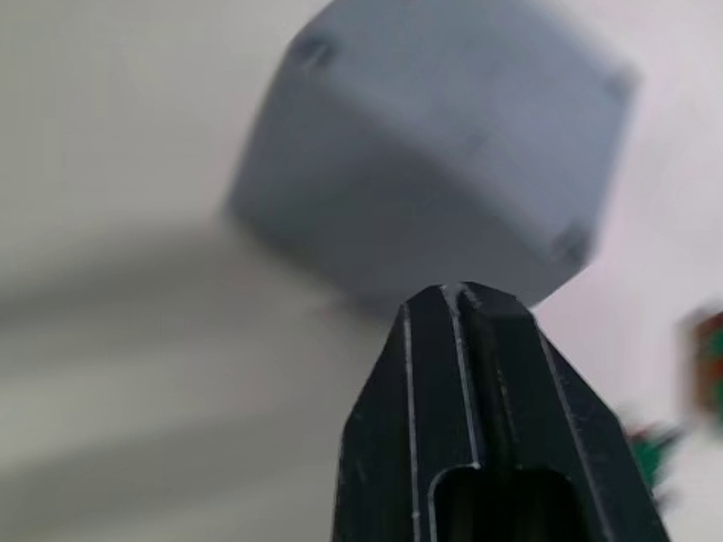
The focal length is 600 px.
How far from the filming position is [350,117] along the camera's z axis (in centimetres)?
11.2

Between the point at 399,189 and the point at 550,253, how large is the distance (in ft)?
0.106

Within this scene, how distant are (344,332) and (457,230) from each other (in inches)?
1.58

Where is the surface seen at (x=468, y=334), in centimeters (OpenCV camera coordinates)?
(1.5, 0.9, 8.2)

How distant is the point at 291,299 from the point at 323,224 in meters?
0.020

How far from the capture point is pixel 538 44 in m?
0.143

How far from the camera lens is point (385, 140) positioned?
4.41 inches

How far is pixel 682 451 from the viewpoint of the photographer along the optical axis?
0.172 m

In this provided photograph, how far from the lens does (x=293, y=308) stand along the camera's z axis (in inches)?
5.52

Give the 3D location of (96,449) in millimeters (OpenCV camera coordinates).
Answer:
(-47, 32, 108)

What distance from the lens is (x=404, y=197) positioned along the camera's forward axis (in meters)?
0.120

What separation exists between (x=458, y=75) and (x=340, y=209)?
37 millimetres

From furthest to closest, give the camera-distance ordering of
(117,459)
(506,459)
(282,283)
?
1. (282,283)
2. (117,459)
3. (506,459)

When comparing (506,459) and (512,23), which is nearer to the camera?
(506,459)

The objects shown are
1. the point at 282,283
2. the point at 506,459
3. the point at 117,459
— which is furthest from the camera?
the point at 282,283

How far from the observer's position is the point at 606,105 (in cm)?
14.4

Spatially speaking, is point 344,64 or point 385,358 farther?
point 344,64

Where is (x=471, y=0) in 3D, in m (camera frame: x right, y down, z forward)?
(0.026, -0.064, 0.139)

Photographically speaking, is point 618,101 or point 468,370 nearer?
point 468,370

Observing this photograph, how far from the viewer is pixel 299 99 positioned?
4.50 inches

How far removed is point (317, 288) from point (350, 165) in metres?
0.038

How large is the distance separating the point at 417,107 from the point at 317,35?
23 mm

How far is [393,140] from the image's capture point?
0.111 meters
